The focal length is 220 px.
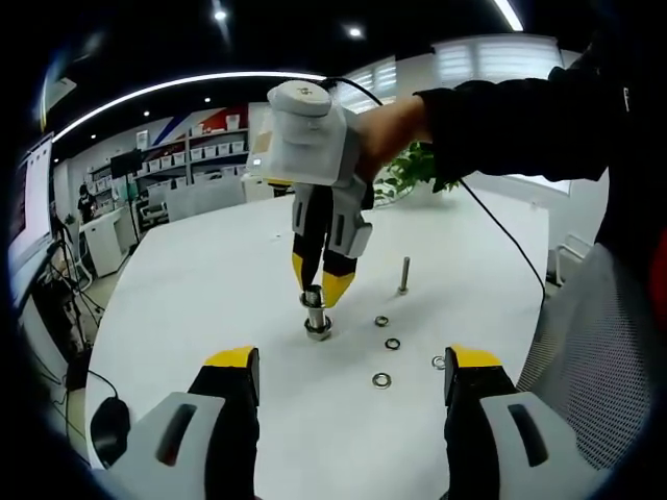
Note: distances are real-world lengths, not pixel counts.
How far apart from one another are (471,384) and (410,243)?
474mm

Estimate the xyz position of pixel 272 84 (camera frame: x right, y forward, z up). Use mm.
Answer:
(-1756, 3891, 4071)

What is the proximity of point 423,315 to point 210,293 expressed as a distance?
346 millimetres

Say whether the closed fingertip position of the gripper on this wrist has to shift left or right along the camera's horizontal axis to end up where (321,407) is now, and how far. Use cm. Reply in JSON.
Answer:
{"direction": "left", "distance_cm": 2.6}

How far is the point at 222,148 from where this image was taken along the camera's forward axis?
418.1 cm

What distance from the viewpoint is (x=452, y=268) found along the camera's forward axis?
403mm

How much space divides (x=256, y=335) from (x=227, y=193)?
1021 mm

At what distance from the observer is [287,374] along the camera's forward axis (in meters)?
0.200

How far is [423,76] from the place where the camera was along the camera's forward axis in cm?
226.3

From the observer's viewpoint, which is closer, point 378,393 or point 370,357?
point 378,393

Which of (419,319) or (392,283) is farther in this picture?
(392,283)

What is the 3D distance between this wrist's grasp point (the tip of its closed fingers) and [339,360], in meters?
0.119

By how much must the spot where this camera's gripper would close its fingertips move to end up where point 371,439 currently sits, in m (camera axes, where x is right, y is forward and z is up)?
(0.018, 0.021, -0.096)

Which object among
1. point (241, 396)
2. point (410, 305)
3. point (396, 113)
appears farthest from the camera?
point (410, 305)

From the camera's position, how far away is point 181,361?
0.623 ft

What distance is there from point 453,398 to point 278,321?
24.7 centimetres

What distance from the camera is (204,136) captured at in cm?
380.6

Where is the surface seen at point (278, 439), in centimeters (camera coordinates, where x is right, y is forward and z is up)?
(-5.7, 13.3, -15.7)

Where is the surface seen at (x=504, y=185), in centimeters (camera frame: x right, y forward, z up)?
(168.9, 181.7, 73.6)

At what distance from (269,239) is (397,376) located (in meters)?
0.470

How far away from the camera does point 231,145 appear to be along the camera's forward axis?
4292 mm

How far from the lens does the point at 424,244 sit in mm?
518

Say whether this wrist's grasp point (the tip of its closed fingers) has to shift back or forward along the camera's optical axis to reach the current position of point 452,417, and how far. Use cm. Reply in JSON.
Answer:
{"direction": "back", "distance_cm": 5.0}

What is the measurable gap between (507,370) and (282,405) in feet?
0.806

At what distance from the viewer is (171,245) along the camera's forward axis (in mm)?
539

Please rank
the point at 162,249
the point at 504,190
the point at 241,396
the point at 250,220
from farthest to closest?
1. the point at 504,190
2. the point at 250,220
3. the point at 162,249
4. the point at 241,396

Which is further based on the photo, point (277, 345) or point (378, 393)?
point (277, 345)
